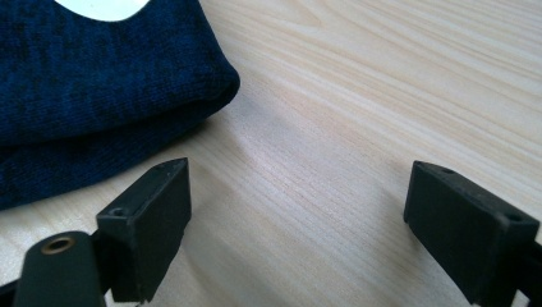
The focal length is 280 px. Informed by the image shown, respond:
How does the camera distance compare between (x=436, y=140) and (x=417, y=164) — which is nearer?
(x=417, y=164)

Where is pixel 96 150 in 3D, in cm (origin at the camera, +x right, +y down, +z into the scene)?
(-7.1, -0.1, 11.3)

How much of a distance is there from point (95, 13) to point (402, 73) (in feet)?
0.56

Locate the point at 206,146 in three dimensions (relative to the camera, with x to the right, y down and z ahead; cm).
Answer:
(-2.7, -0.3, 11.9)

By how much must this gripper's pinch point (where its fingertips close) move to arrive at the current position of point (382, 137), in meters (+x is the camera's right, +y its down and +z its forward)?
(0.040, -0.013, 0.009)

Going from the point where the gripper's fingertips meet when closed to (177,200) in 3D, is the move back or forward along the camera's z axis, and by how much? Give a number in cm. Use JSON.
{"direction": "back", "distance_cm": 3.5}

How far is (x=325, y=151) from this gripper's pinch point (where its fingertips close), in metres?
0.02

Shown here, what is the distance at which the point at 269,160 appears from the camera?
11.6cm

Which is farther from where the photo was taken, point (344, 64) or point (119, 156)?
point (344, 64)

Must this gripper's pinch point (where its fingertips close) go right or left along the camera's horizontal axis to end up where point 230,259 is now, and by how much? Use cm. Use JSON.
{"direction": "left", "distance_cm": 2.3}

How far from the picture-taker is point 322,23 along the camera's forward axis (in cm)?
15.6

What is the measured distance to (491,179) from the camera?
0.365ft

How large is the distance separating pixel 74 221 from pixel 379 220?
114 millimetres

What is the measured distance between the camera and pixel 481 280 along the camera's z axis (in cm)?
6.1

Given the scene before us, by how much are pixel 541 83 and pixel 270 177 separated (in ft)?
0.46

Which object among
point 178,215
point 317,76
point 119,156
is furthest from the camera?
point 317,76

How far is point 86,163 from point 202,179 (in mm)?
47

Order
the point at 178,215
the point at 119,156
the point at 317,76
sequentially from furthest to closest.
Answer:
the point at 317,76, the point at 119,156, the point at 178,215

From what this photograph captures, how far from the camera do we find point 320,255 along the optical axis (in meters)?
0.10

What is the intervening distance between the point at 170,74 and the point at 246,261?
0.245ft

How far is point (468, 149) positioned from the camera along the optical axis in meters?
0.12

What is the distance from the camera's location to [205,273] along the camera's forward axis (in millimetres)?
96

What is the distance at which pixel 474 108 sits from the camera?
12.8 cm

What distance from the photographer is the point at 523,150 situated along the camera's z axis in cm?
11.7

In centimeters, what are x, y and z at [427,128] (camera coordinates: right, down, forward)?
(7.0, -1.1, 12.3)

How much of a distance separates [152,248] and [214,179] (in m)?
0.05
